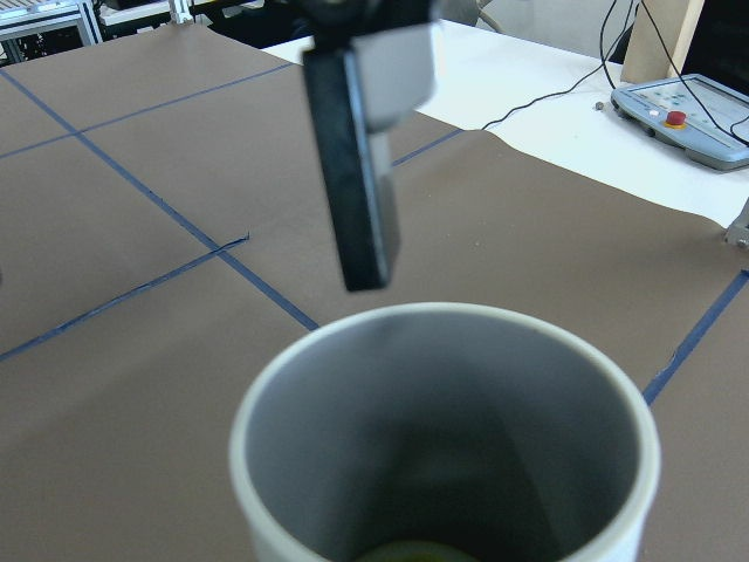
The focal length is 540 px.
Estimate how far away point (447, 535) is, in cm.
17.6
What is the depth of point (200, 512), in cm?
35.3
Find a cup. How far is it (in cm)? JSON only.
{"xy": [448, 432], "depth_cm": 16.0}
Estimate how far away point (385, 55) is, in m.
0.144
